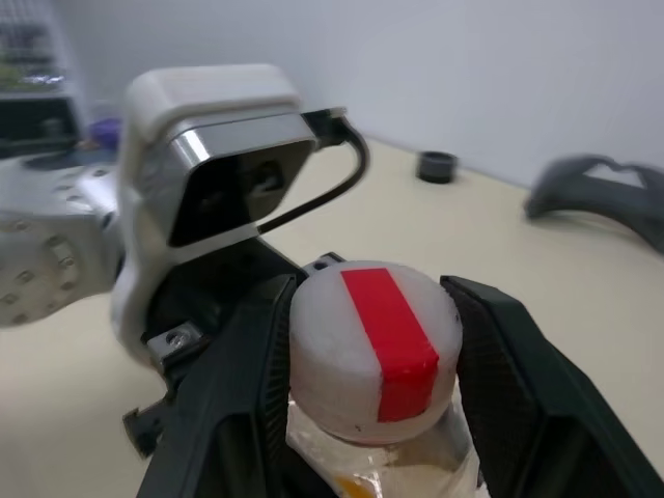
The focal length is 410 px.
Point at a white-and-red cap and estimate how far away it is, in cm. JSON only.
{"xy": [374, 348], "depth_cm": 7.7}
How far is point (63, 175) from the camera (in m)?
0.170
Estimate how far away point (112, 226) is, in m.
0.156
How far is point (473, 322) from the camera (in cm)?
8.1
